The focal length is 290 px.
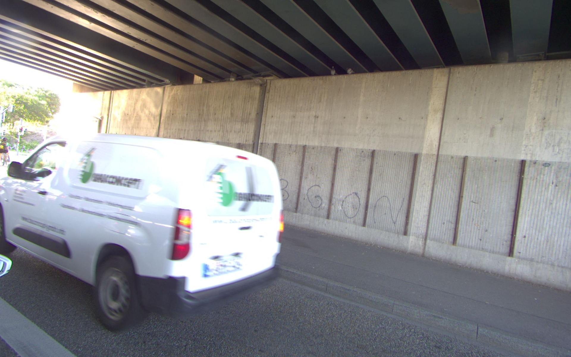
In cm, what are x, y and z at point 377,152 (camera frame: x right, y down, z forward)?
(243, -88, 781)

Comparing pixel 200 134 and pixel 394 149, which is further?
pixel 200 134

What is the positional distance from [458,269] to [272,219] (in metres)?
5.11

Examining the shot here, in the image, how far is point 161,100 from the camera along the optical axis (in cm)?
1277

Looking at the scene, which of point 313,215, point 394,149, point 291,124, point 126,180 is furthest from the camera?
point 291,124

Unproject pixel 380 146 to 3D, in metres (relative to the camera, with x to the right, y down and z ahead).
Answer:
(2.49, -1.02, 7.80)

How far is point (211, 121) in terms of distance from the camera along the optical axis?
11.1 meters

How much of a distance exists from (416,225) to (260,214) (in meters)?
5.48

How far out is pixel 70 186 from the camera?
3.22 metres

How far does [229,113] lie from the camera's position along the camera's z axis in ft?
34.9

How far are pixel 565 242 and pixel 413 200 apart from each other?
2904 mm

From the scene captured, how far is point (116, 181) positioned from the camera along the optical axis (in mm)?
2873

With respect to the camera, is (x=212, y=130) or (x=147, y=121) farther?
(x=147, y=121)

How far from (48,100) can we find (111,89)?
7382cm

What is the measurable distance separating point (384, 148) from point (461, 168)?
1833 mm

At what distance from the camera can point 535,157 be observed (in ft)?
20.1

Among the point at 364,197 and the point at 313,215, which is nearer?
the point at 364,197

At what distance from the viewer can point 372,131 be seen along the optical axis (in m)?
7.95

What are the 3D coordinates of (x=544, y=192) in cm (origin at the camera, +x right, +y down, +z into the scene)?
(529, 11, 604)

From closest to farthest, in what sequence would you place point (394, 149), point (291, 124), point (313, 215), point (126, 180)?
point (126, 180), point (394, 149), point (313, 215), point (291, 124)

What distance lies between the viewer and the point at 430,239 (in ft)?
23.1

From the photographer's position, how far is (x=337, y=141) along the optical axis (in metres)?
8.43

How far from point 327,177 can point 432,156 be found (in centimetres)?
278
